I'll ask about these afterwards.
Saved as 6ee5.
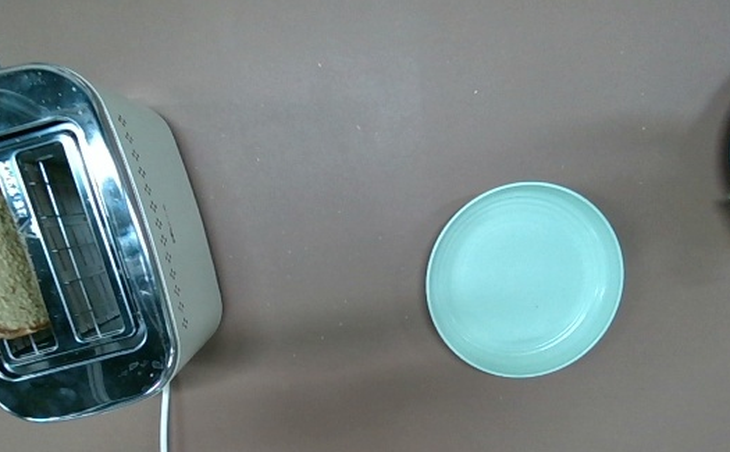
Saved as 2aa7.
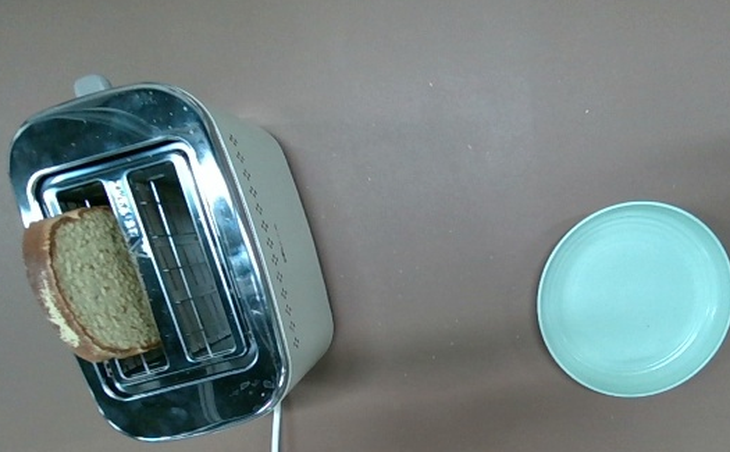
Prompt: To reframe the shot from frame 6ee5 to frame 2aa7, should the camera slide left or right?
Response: Left.

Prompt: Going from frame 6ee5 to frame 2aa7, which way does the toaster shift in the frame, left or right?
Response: Right.

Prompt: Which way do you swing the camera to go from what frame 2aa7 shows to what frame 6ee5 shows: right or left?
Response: Right.

